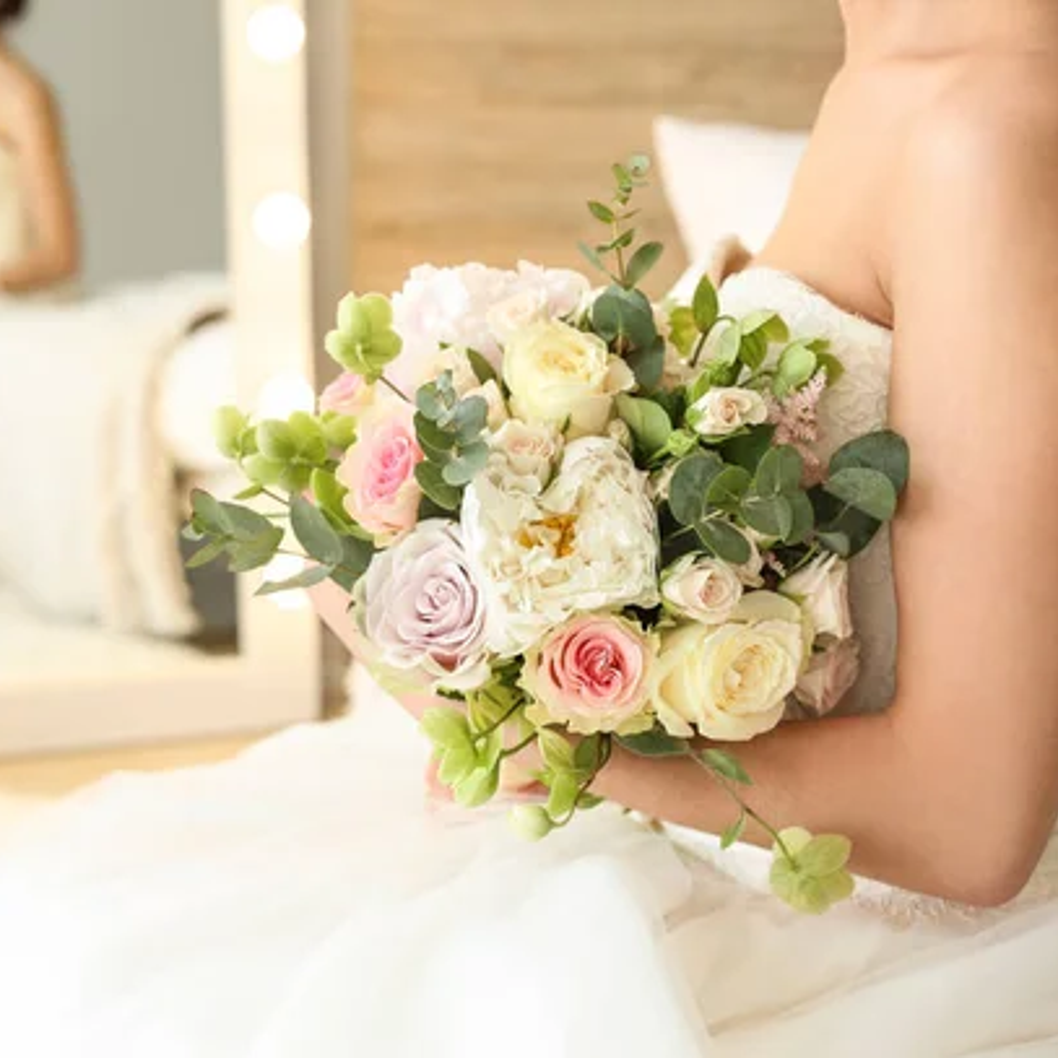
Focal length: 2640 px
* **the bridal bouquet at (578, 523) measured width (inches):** 11.6
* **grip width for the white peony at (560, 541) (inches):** 3.3
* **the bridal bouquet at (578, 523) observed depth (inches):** 44.4
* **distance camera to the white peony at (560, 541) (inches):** 44.7
